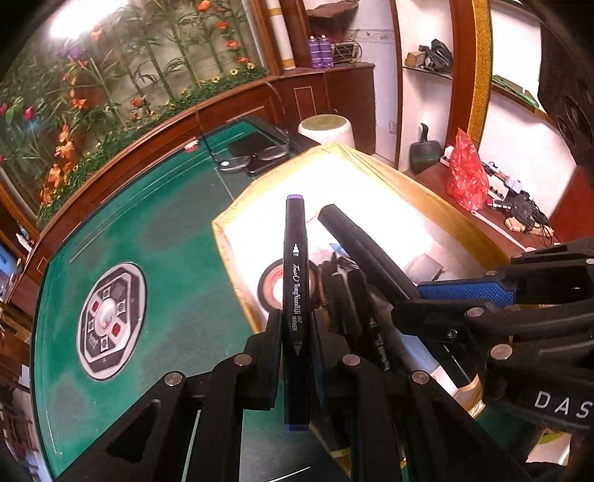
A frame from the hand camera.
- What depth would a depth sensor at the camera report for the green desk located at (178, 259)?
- approximately 280 millimetres
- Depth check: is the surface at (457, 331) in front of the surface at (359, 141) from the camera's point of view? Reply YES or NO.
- YES
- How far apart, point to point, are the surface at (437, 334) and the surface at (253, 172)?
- approximately 343 millimetres
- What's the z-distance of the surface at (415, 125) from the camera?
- approximately 969 millimetres
